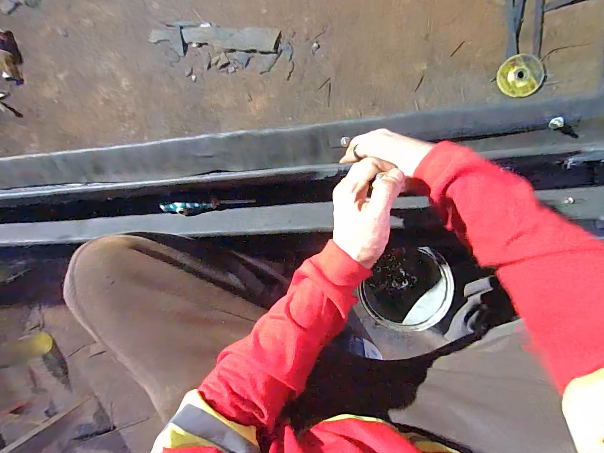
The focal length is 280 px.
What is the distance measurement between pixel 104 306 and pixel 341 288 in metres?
0.273

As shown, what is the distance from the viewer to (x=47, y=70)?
842 mm

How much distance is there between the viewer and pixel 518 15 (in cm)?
64.4

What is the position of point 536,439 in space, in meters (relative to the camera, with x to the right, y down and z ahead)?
(0.242, 0.220, 0.289)

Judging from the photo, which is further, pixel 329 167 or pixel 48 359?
pixel 48 359

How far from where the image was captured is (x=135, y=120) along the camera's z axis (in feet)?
2.655

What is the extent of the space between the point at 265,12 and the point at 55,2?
646 mm

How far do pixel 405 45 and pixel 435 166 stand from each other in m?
0.570

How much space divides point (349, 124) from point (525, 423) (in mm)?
418

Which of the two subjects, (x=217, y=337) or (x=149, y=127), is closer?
(x=217, y=337)

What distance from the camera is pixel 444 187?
0.292 metres

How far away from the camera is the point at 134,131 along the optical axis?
0.815 m

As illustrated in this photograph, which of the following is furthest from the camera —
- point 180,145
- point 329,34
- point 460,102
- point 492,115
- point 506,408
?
point 329,34

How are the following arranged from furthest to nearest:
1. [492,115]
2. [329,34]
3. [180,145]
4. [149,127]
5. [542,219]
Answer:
[149,127]
[329,34]
[180,145]
[492,115]
[542,219]

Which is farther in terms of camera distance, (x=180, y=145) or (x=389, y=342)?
(x=389, y=342)

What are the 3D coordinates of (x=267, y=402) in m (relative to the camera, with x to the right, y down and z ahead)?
(-0.032, 0.166, 0.264)

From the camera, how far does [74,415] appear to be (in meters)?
0.802

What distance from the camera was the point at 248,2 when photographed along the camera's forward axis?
0.742m

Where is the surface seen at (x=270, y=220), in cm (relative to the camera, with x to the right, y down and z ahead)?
(-4.9, -0.9, 43.5)

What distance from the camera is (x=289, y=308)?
0.938ft

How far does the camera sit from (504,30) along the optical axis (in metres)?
0.649

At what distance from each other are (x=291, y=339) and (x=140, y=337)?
19.2 cm

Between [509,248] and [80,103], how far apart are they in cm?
107.7
